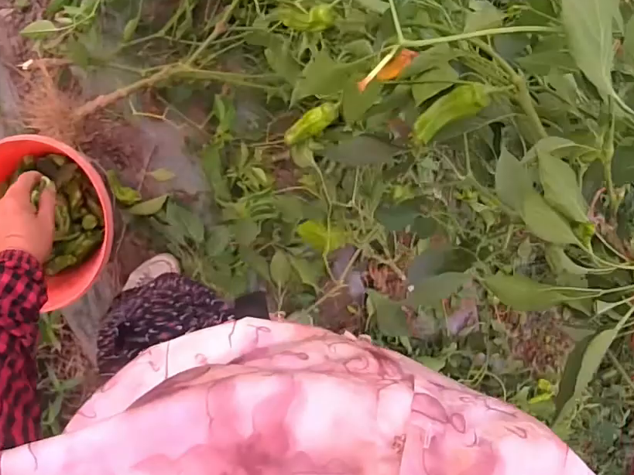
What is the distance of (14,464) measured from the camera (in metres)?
0.178

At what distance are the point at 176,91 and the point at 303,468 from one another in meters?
1.049

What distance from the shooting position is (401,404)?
22.5 cm

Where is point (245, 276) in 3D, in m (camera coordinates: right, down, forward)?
(-0.174, 0.096, 1.157)

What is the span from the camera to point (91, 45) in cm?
89.9

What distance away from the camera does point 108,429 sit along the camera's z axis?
189 mm

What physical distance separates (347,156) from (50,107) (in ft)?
2.006

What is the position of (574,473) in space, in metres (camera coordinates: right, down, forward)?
(0.134, 0.126, 0.201)

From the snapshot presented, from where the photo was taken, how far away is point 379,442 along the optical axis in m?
0.205

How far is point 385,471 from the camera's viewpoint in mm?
188

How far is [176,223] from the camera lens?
0.677 metres

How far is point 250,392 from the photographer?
211 millimetres

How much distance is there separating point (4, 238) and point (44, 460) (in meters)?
0.314

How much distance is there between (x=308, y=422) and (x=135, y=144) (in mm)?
1013

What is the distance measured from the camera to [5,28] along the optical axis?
938 millimetres

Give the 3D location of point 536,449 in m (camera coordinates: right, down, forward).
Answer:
(0.111, 0.110, 0.207)
